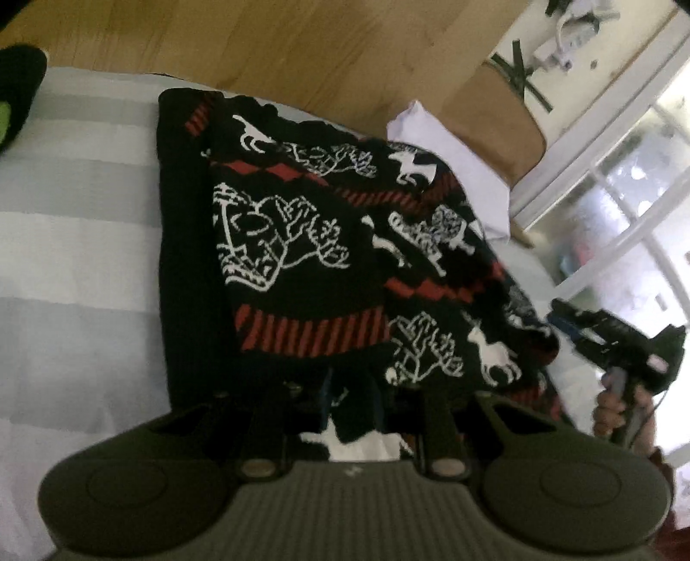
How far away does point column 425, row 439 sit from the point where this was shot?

6.9 centimeters

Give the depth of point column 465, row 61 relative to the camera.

39.1 centimeters

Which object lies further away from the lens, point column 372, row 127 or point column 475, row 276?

point column 372, row 127

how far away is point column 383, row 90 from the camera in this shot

41.5 centimeters

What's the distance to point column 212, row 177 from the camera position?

18.4 centimeters

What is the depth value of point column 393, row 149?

35.0 centimeters

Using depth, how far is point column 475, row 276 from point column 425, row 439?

25.4 centimeters

